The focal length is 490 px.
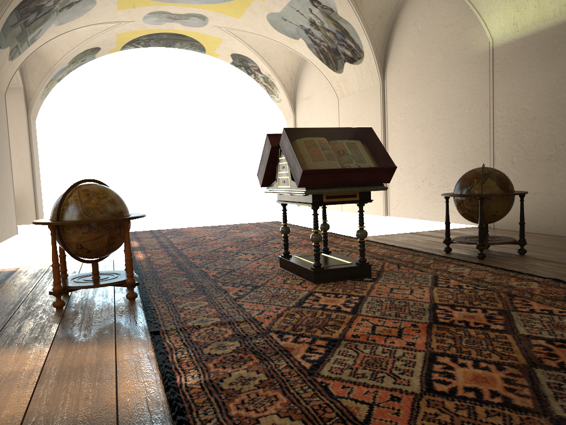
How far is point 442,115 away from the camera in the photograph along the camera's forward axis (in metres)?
12.8

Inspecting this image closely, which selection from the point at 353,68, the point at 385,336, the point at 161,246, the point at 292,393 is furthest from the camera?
the point at 353,68

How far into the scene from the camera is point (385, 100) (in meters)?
15.4

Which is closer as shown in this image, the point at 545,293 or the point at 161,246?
the point at 545,293

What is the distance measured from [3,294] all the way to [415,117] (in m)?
11.3

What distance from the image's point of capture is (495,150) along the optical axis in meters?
11.0

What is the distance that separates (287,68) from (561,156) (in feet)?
46.9

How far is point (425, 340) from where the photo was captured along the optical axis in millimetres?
3859

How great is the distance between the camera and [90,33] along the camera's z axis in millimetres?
18022

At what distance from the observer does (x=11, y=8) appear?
1177 centimetres

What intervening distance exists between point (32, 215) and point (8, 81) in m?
6.17

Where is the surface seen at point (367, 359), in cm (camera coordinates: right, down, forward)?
(60, 98, 351)

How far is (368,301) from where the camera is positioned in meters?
5.12

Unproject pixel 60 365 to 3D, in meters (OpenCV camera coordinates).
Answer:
(-1.70, 1.09, 3.74)

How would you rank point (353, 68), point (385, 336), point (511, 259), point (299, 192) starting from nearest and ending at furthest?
point (385, 336), point (299, 192), point (511, 259), point (353, 68)

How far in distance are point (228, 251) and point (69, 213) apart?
4.04 meters

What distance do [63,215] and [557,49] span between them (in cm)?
921

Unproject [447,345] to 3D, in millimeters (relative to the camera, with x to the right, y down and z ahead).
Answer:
(1255, 937, 3727)

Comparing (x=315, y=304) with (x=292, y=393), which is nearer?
(x=292, y=393)

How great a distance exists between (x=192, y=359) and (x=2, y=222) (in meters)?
11.7

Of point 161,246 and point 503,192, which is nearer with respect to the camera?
point 503,192

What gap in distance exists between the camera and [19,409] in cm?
302

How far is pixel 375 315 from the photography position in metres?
4.63
